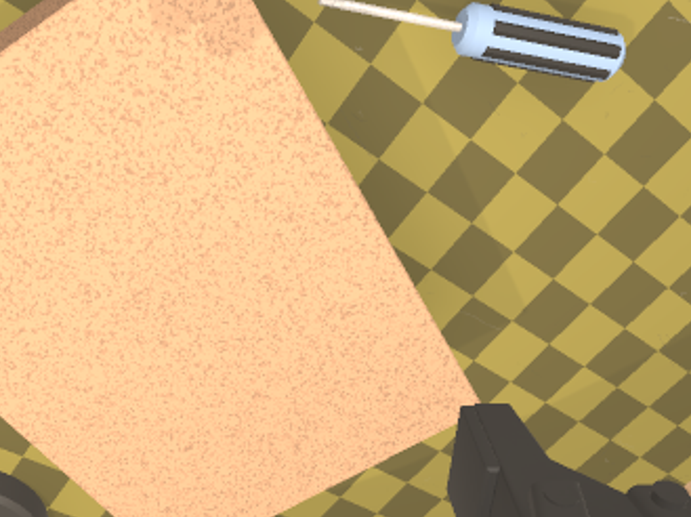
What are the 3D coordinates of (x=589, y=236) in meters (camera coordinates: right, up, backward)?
(0.122, 0.010, -0.392)

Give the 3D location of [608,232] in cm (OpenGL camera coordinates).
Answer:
(13.1, 1.2, -39.4)

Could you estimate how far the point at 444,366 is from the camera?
0.31 metres

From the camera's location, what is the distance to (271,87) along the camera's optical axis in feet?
0.79

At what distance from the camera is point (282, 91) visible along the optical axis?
0.24 metres

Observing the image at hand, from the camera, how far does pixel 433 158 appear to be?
35.3 cm

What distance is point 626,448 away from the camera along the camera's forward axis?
0.48m

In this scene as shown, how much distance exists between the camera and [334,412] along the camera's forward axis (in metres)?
0.31

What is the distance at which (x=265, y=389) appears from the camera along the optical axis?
299 millimetres

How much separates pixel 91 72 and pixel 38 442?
15.4cm

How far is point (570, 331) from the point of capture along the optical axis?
1.379 feet
